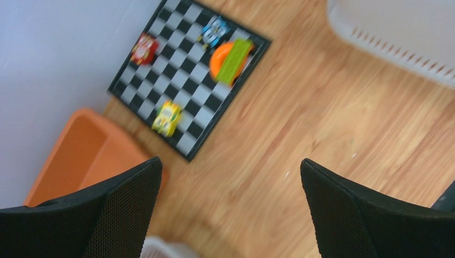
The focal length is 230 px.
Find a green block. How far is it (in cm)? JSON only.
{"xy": [237, 55], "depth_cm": 46.5}
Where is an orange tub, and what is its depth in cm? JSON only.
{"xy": [95, 152], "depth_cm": 61.1}
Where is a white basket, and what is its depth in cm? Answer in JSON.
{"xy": [400, 29], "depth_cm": 35.9}
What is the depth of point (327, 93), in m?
0.446
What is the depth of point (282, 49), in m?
0.486
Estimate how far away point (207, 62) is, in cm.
51.9
